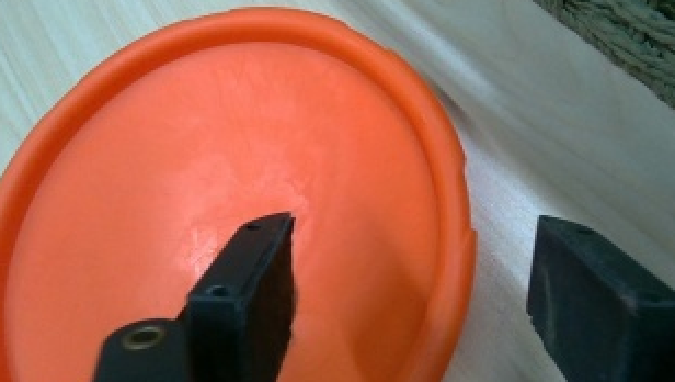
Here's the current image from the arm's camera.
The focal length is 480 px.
[request] Camera distance of the surface at (29,216) in meters? Leave out the unit.
[reply] 0.160
[request] From this vantage point, how far off is the surface at (272,102) in meters? Leave out the unit.
[reply] 0.153
[request] So how far away from us is the plate at (220,222) in this picture in meters? Leave out the unit.
[reply] 0.148
[request] Estimate the camera's range to the surface at (612,198). Measure in meters. Leave out the unit.
[reply] 0.121
[request] How far are the surface at (5,45) and the surface at (478,51) from each other in meters? Leave out the unit.
[reply] 0.211
